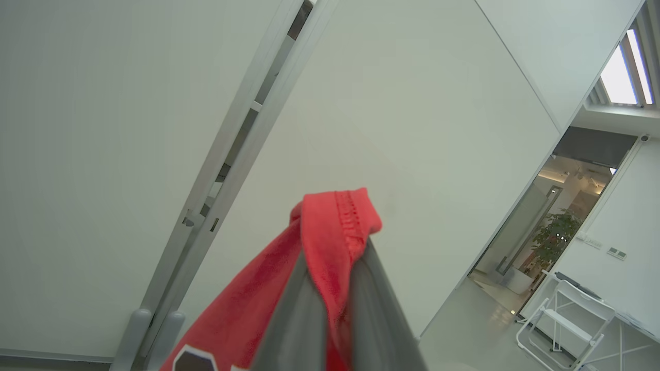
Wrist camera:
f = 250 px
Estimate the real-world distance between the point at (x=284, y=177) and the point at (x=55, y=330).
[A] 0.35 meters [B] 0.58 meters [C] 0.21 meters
[B]
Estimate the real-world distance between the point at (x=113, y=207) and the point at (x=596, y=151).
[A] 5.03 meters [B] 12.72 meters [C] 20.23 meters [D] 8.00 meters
[A]
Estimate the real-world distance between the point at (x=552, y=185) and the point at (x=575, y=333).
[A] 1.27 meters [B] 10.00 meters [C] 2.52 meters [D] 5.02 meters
[C]
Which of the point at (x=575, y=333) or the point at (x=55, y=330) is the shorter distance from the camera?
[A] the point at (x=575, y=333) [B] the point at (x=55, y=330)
[B]
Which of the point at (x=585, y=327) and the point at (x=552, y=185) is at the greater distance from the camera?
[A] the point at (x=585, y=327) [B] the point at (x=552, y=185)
[B]
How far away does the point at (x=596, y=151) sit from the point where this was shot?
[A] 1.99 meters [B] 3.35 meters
[B]
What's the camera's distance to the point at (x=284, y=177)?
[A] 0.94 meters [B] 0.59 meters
[B]
